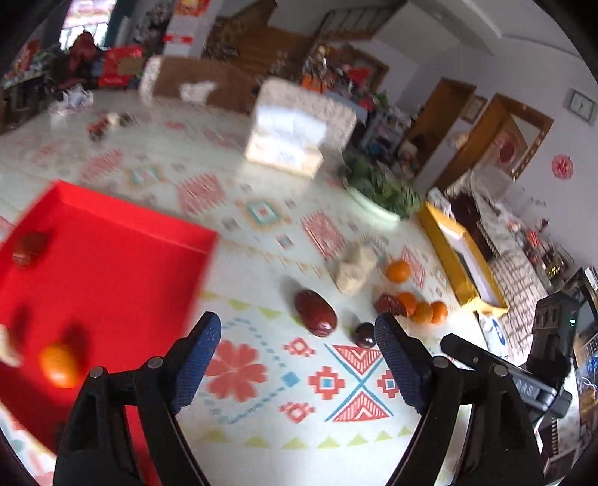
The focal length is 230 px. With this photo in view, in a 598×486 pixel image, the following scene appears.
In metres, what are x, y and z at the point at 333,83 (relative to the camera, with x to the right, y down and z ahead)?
(0.439, -2.110, 2.301)

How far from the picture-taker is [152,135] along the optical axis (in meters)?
0.338

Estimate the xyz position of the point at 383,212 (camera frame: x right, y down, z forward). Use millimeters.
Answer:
(171, -80, 437)

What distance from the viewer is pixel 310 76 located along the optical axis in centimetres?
196.5

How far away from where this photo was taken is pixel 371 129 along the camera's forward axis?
11.246 feet

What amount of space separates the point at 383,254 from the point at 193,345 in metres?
0.343

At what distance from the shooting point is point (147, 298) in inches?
6.55

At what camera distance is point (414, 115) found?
3.087m

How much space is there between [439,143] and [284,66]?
247.5cm

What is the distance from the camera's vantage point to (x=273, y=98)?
2.410 ft

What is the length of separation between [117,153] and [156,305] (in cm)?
29.3

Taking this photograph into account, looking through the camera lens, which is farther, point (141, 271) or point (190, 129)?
point (190, 129)

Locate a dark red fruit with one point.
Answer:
(29, 245)

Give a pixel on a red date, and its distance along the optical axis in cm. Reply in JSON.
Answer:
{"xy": [315, 313], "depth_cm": 20.3}

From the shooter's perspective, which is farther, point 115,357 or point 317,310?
point 317,310

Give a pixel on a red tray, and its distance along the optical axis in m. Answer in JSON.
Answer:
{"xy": [112, 269], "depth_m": 0.164}

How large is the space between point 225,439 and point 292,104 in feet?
3.132

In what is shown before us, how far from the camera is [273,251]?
271 mm

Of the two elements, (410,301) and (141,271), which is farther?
(410,301)

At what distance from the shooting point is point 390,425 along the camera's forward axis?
0.562 feet
